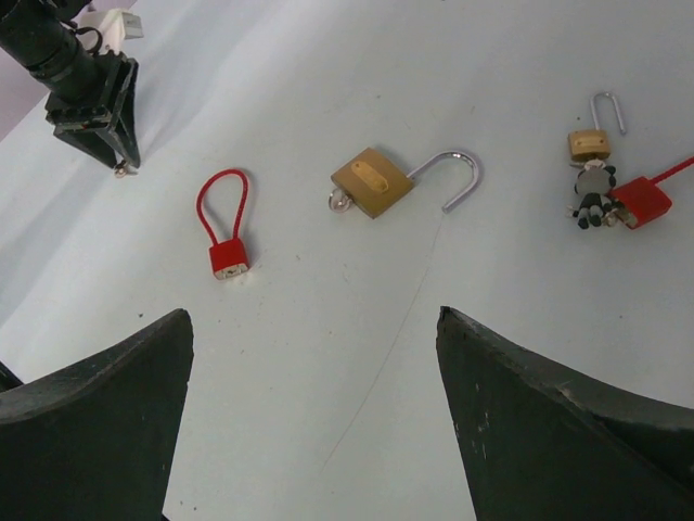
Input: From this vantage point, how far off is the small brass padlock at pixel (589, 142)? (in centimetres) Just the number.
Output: 42.0
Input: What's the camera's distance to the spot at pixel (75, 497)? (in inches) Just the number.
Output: 2.9
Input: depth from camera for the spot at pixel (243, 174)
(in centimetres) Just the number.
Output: 50.8
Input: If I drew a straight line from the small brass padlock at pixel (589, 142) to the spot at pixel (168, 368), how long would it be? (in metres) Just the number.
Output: 0.418
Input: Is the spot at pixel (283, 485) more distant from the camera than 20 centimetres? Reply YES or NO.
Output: YES.
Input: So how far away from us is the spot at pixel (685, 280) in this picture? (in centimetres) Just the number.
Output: 36.1
